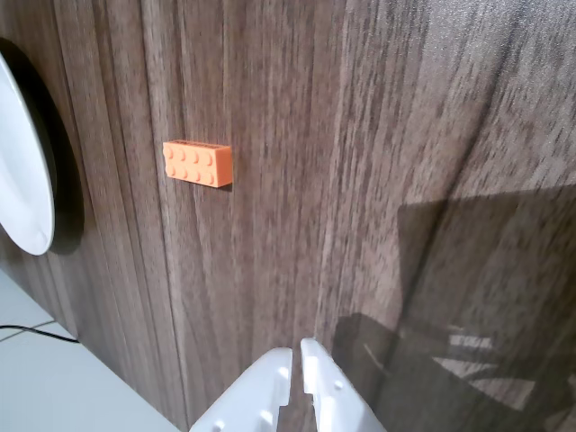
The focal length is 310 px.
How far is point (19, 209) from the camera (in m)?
0.317
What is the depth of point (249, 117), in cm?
13.2
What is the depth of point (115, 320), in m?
0.289
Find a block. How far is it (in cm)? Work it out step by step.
Location: (197, 163)
Edges: (195, 183), (200, 143)
Size in the image = sqrt((200 - 195)**2 + (183 - 143)**2) = 40 px
True size ~ 1.8 cm
Distance = focal length * true size / size in the image = 310 * 1.8 / 40 = 13.9 cm
